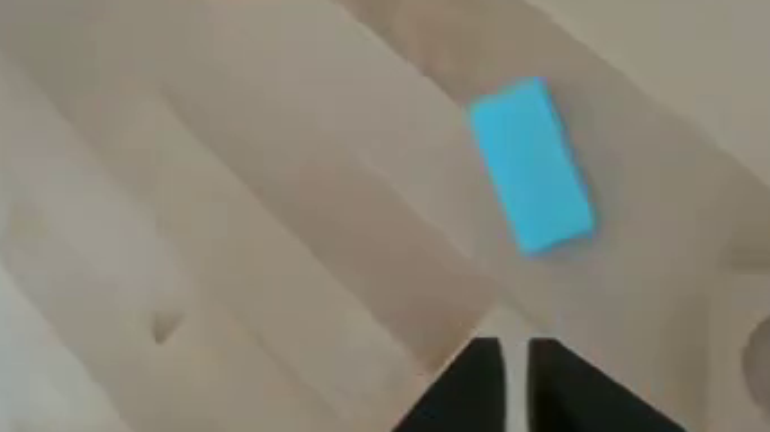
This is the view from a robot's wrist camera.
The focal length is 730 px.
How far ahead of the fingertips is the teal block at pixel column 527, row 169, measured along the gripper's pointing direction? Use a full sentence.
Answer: Counting only the direction the gripper points, the teal block at pixel column 527, row 169 is ahead of the jaw tips by 17.0 centimetres.
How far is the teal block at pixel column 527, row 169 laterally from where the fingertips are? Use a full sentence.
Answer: Centering the tool tip on the teal block at pixel column 527, row 169 calls for a sideways translation of 2.2 centimetres right.
